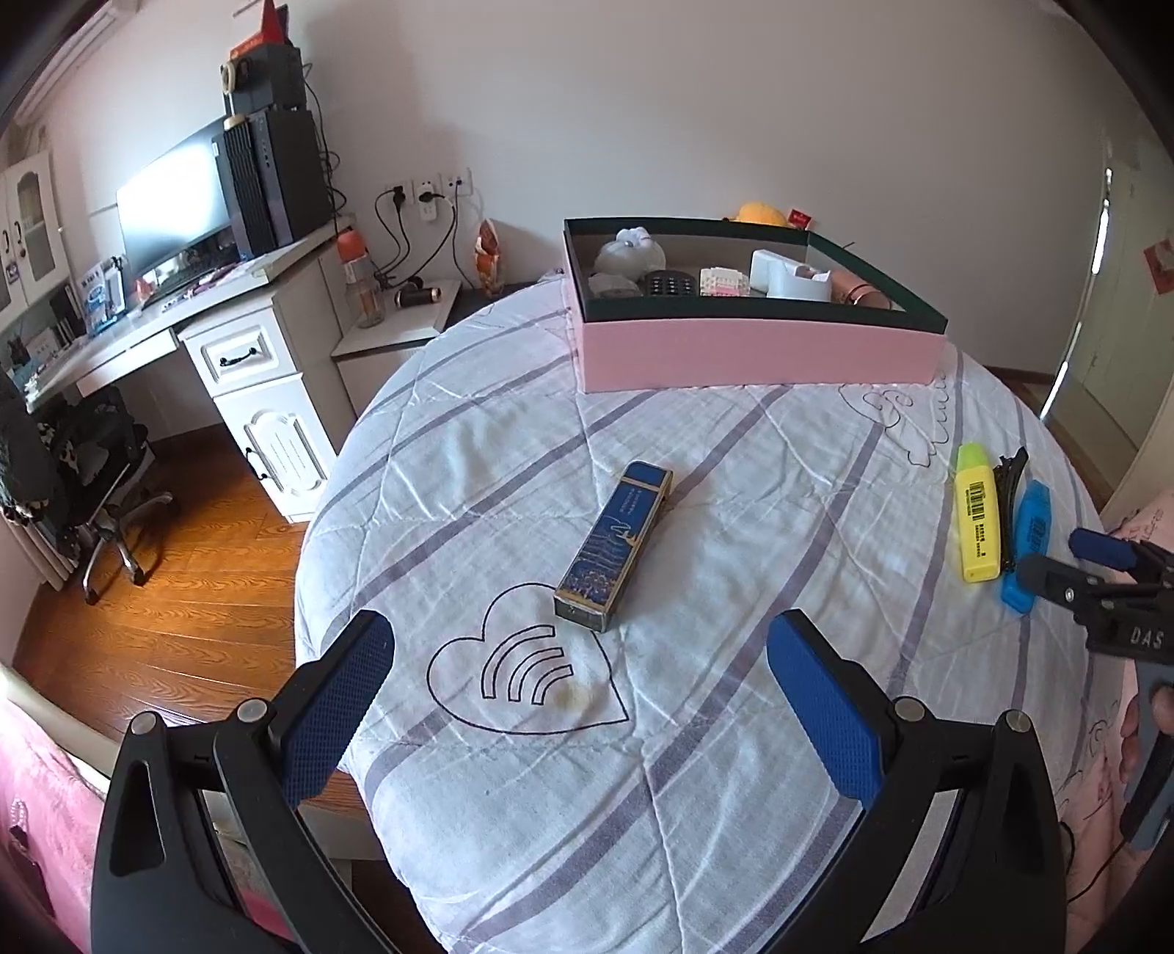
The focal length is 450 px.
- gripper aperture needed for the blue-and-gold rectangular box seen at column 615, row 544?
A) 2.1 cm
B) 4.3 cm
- A) 2.1 cm
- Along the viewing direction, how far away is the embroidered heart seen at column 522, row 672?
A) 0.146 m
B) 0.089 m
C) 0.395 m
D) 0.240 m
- A) 0.146 m
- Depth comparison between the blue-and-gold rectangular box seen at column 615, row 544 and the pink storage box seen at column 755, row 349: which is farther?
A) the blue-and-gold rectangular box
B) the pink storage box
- B) the pink storage box
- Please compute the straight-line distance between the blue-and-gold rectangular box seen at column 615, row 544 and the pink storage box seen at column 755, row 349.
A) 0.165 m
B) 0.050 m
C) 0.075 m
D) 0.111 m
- A) 0.165 m
